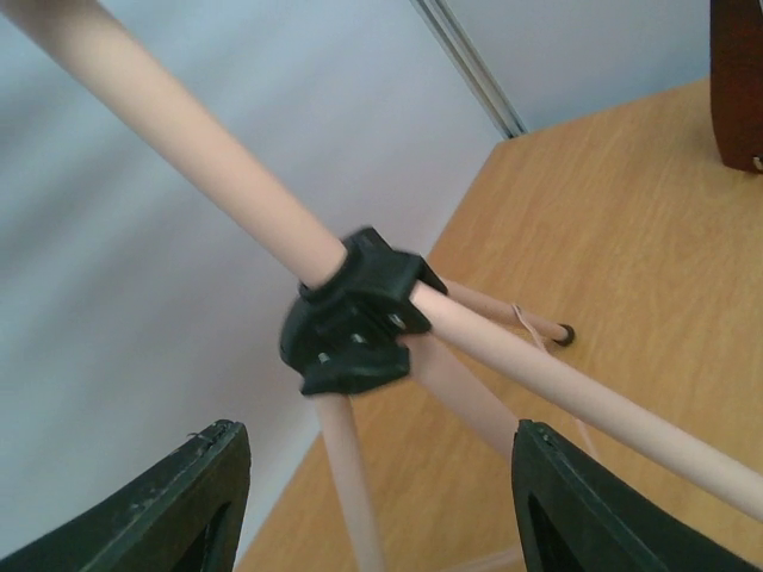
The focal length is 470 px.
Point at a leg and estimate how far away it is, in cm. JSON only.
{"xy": [335, 410], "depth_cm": 16.7}
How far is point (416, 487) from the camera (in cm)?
43.8
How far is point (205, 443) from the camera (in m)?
0.080
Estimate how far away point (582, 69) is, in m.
0.666
